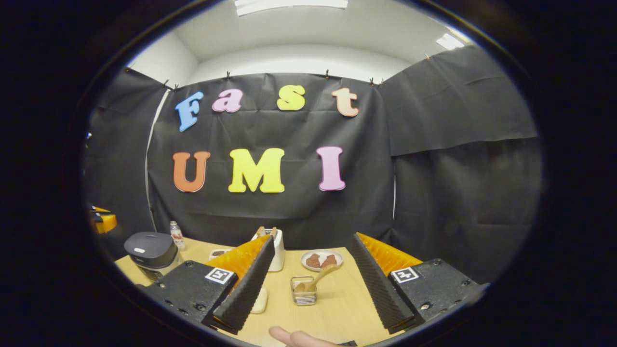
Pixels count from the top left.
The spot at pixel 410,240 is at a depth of 75.3 cm.
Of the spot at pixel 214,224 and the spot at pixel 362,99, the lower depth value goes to the spot at pixel 214,224.
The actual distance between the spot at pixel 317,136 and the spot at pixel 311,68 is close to 86.2 cm.
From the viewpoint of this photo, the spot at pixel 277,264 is 55.2 cm away.
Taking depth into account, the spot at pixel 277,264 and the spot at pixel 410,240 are 80.4 cm apart.
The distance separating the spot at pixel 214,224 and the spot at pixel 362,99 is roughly 152.8 cm.
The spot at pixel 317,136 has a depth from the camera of 98.5 cm.
